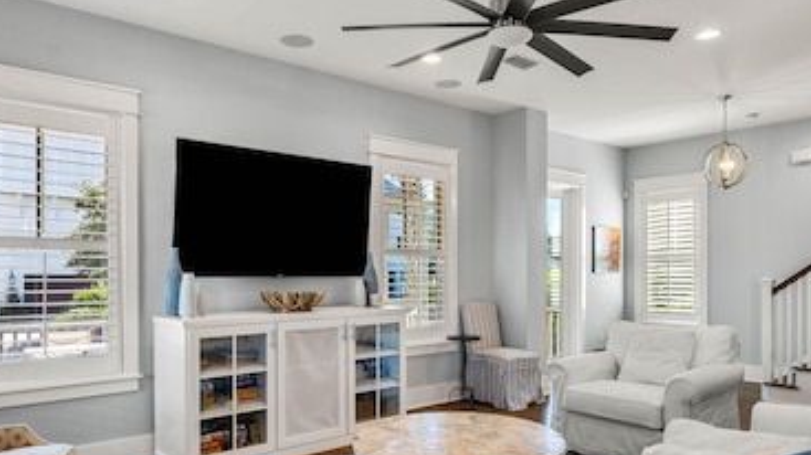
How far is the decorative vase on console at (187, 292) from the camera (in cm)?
394.5
